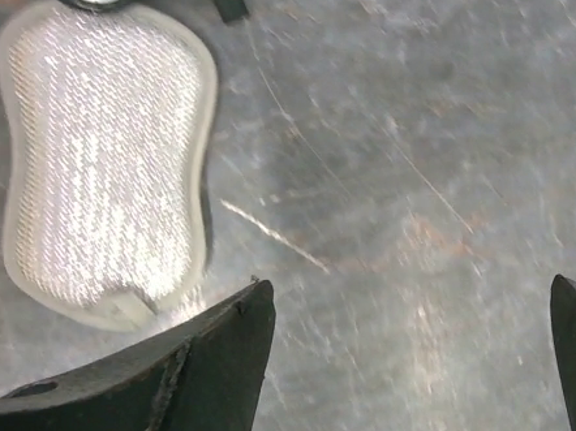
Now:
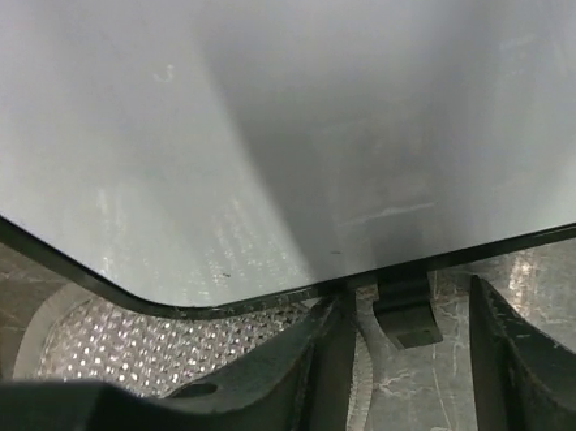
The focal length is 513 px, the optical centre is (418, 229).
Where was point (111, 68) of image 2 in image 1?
out of view
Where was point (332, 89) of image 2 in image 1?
out of view
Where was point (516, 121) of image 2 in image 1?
out of view
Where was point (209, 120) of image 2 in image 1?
out of view
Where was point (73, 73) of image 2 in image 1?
out of view
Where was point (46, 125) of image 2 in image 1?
out of view
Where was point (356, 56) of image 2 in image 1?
out of view
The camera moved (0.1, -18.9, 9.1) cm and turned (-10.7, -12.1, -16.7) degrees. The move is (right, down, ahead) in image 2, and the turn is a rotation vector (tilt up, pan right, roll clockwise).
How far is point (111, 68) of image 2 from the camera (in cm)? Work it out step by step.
Match in image 1: out of view, so can't triangulate
Estimated depth ≈ 9.0 cm
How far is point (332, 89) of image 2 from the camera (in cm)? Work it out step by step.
Match in image 1: out of view, so can't triangulate
Estimated depth ≈ 9.8 cm
